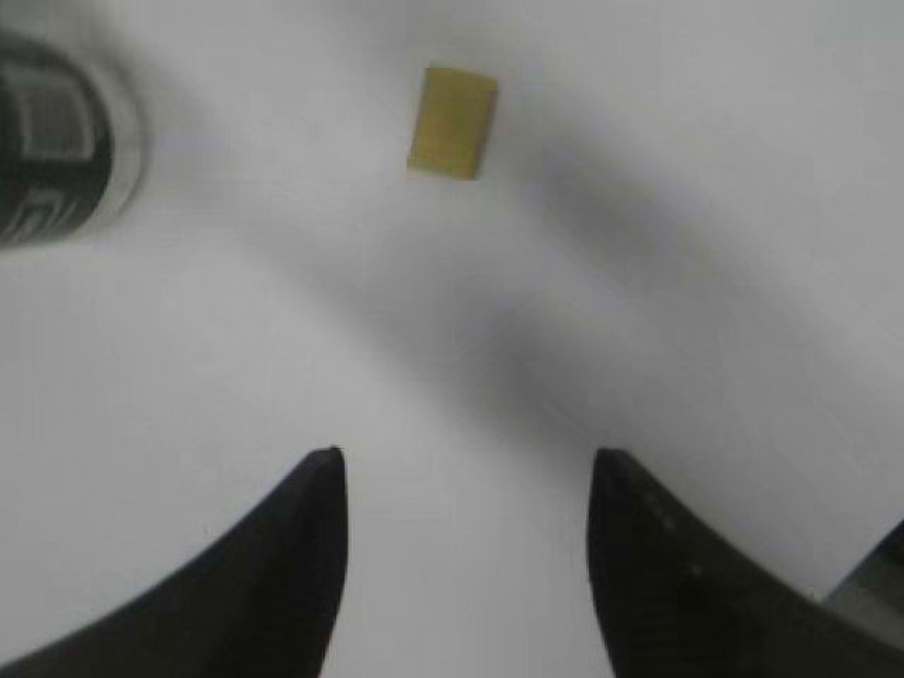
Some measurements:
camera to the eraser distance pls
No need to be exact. 22cm
